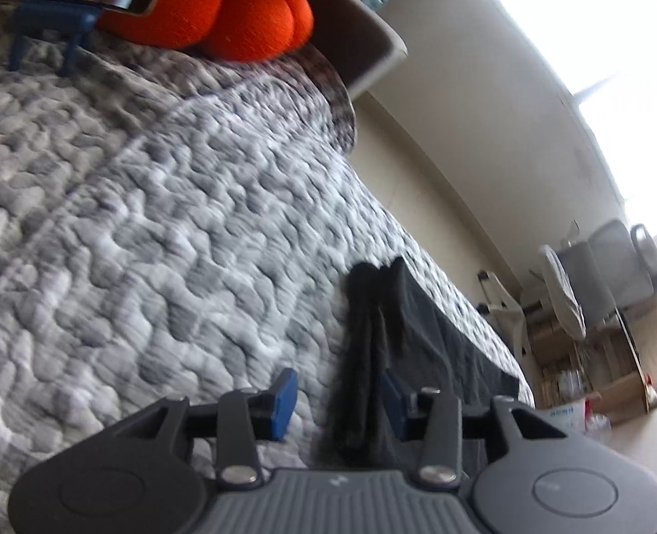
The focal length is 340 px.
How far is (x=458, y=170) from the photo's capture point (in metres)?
2.063

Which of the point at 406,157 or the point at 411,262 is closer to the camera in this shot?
the point at 411,262

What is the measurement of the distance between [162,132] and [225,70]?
154 mm

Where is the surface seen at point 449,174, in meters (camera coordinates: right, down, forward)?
(0.795, -0.622, 2.098)

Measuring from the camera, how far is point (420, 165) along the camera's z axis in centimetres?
211.1

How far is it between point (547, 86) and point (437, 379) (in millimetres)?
2185

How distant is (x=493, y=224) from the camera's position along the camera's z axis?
7.137ft

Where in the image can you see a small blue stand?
[53, 17]

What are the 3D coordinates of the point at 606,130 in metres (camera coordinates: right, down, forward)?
(1.821, -0.963, 1.547)

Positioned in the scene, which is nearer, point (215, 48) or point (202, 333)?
point (202, 333)

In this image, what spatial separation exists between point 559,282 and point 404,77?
58.24 inches

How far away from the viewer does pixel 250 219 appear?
8.71 inches

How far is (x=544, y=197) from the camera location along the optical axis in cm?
194.5

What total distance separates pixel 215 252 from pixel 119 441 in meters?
0.140

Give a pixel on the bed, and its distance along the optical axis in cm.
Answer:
(169,213), 18.3 cm

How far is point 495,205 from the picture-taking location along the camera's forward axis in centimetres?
210.3

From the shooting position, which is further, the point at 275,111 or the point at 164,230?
the point at 275,111

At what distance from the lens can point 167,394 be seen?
0.438 ft

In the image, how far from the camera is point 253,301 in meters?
0.193
